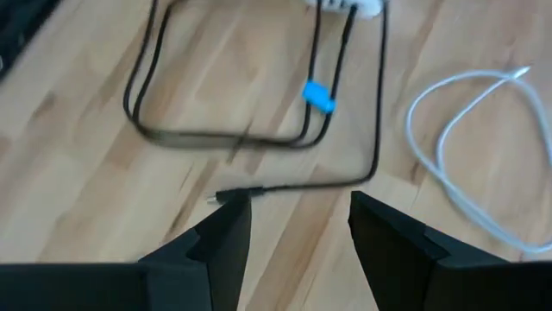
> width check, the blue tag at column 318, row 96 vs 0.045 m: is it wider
no
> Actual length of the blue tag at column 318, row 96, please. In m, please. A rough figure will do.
0.03
